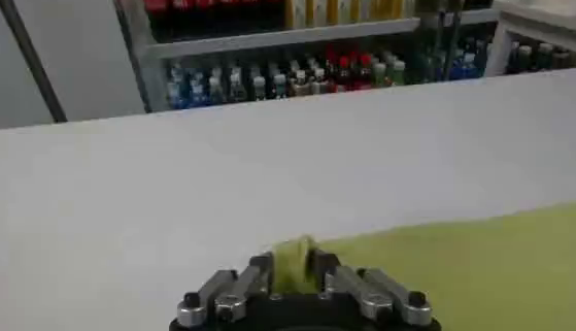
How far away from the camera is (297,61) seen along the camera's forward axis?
1314mm

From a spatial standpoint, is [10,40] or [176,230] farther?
[10,40]

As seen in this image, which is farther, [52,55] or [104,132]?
[52,55]

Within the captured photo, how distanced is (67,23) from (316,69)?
1.177m

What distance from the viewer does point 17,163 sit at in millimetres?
366

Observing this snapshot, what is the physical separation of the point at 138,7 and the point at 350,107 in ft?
2.951

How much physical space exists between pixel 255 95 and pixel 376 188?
38.41 inches

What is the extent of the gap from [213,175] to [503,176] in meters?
0.264

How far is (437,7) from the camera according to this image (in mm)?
1089

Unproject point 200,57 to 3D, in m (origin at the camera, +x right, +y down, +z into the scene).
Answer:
(-0.342, -0.419, 1.323)

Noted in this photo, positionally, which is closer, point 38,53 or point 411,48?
point 411,48

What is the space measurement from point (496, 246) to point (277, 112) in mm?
283

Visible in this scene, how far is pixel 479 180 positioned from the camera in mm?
303

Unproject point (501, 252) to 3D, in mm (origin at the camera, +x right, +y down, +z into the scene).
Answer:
(145, 59, 235)

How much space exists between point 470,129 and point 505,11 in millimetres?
854

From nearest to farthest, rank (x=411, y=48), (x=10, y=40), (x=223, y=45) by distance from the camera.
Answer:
(x=223, y=45)
(x=411, y=48)
(x=10, y=40)

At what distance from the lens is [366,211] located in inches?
10.86

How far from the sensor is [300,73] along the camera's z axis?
122.1 centimetres

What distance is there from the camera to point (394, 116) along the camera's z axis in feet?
1.358

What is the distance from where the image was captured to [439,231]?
0.253 meters

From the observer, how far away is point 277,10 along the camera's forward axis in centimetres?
112.8

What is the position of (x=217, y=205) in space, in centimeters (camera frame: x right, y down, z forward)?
(-6.1, 3.5, 29.2)

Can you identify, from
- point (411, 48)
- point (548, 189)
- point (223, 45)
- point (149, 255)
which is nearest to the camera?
point (149, 255)
